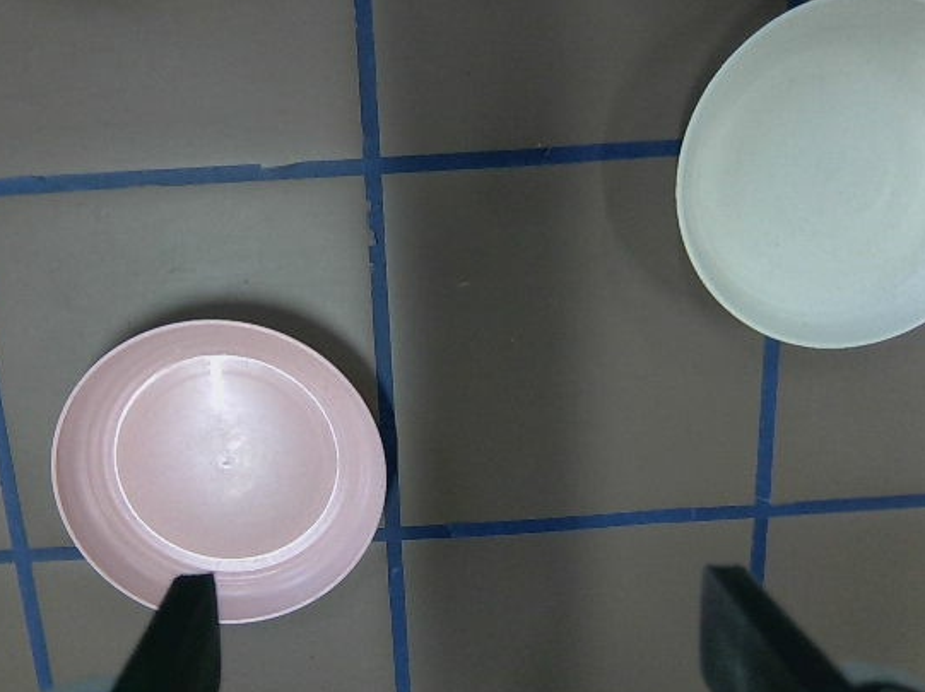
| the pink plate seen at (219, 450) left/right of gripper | left |
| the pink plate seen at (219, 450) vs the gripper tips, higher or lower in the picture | higher |
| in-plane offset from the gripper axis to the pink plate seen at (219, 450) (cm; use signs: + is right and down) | [-11, 6] |
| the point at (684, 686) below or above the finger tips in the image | below |
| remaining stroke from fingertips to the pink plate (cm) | 29 |
